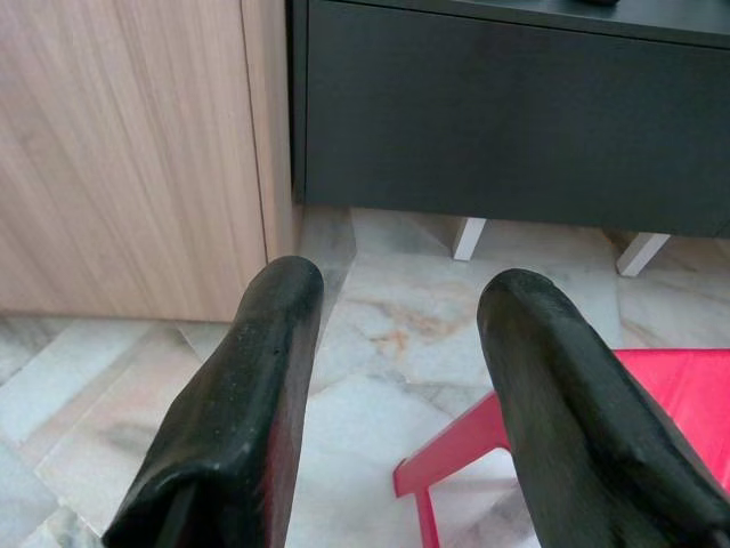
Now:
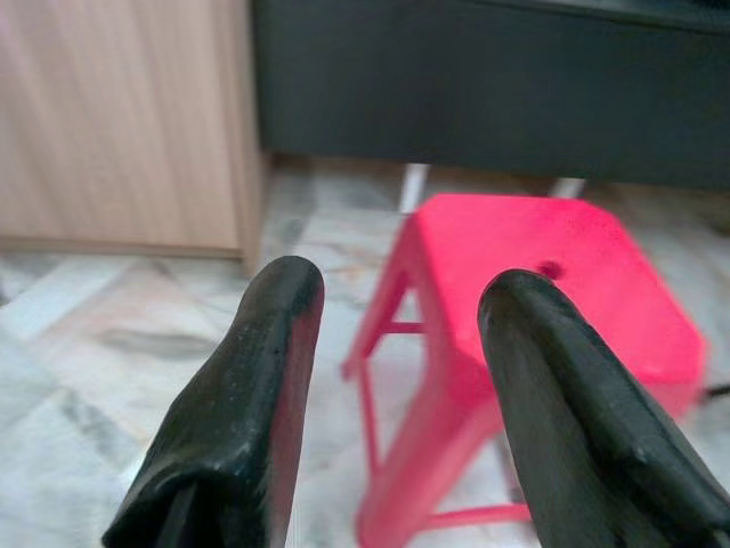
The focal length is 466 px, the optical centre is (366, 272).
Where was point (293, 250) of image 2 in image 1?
[329, 311]
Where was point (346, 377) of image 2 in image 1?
[397, 489]
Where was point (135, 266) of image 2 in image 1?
[147, 335]
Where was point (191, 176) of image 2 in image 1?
[212, 253]
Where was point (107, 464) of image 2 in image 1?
out of view
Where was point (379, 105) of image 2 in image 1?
[445, 154]
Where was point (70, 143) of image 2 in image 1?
[61, 219]
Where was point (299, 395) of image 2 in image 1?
on the gripper
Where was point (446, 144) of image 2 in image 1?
[524, 197]
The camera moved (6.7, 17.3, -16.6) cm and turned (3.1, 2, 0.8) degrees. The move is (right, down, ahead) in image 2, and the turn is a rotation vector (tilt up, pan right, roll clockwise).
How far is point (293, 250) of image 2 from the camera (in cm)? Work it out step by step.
Match in image 1: (329, 311)
Lens distortion: small
Without the rotation = (329, 311) rotated by (-3.1, -2, -0.8) degrees = (313, 337)
Parallax in y = 337 − 250 = 87 px
Pixels from centre = 337 − 272 = 65 px
Depth = (focal length × move down − pixels from centre × move ahead) / parallax = (466 × 17.3 − 65 × (-16.6)) / 87 = (8061.8 − (-1079)) / 87 = 9140.8 / 87 = 105.1 cm
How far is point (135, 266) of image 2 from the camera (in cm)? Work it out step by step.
Match in image 1: (147, 335)
Lens distortion: small
Without the rotation = (147, 335) rotated by (-3.1, -2, -0.8) degrees = (126, 365)
Parallax in y = 365 − 266 = 99 px
Pixels from centre = 365 − 272 = 93 px
Depth = (focal length × move down − pixels from centre × move ahead) / parallax = (466 × 17.3 − 93 × (-16.6)) / 99 = (8061.8 − (-1543.8)) / 99 = 9605.6 / 99 = 97.0 cm
